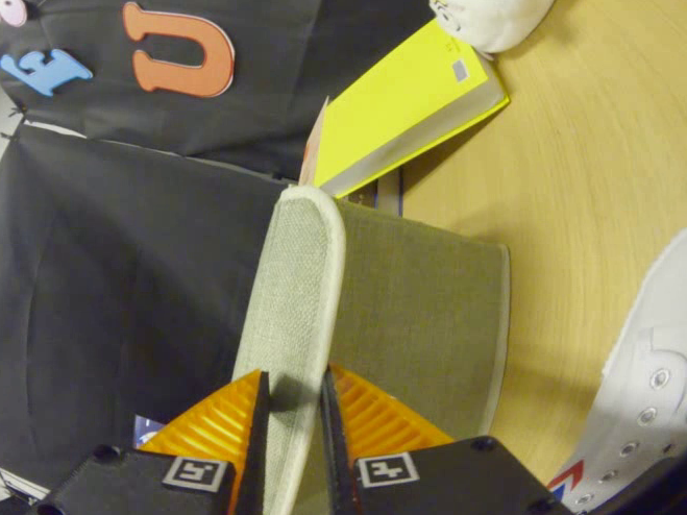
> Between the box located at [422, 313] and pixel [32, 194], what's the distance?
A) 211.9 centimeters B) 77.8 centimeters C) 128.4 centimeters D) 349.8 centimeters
C
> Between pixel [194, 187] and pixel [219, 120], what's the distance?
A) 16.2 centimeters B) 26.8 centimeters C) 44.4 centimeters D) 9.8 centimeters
B
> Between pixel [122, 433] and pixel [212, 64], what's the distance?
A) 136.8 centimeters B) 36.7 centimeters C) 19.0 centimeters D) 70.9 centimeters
A
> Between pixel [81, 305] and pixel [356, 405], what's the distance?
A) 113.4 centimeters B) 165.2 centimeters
A
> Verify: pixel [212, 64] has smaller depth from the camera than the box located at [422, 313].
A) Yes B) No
B
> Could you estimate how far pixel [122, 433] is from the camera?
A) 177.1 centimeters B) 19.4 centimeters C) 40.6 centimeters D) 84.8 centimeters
D
